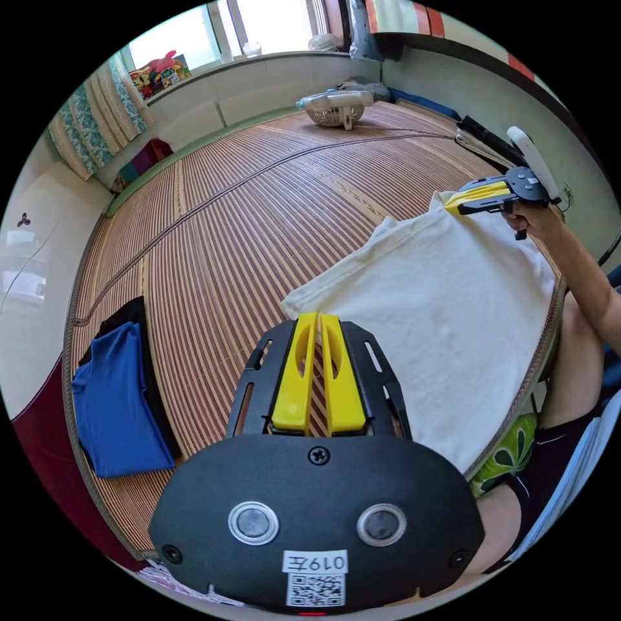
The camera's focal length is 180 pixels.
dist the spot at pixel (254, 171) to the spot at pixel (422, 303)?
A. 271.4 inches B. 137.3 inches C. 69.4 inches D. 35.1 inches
D
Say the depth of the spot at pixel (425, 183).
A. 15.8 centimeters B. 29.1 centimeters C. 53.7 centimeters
C
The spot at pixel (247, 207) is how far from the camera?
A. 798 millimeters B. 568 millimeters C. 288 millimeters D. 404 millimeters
B
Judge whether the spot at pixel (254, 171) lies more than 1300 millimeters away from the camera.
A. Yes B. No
B
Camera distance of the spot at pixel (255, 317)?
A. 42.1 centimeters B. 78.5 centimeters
A
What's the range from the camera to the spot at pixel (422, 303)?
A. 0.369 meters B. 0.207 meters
A
